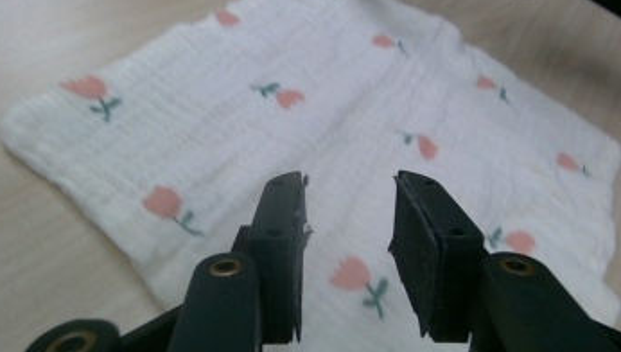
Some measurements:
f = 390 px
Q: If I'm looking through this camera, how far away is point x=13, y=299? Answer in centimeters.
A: 12.9 cm
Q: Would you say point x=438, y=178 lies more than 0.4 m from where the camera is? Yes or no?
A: No
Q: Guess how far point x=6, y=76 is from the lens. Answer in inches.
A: 7.0 in
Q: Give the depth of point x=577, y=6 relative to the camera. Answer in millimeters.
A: 406 mm
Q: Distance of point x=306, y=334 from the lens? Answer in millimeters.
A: 147 mm
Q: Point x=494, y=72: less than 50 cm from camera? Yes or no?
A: Yes
